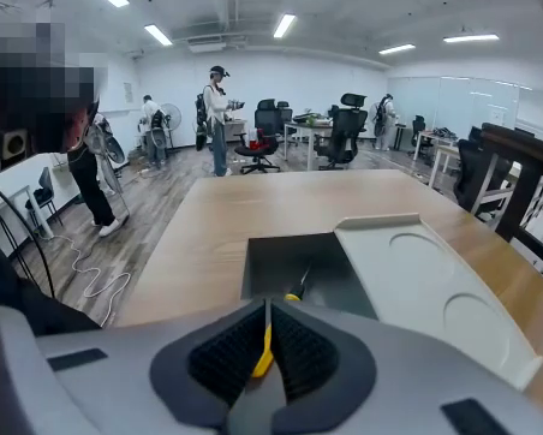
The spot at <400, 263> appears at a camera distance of 0.18 m.
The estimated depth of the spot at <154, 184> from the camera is 2.65 m.
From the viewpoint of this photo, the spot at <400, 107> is 4.42 m away.
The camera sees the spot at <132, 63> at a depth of 3.13 m.
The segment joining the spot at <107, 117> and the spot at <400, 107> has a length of 7.89 m.
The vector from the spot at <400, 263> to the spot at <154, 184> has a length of 3.28 m.
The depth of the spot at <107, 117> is 2.79 m.
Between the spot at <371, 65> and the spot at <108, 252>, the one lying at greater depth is the spot at <371, 65>.
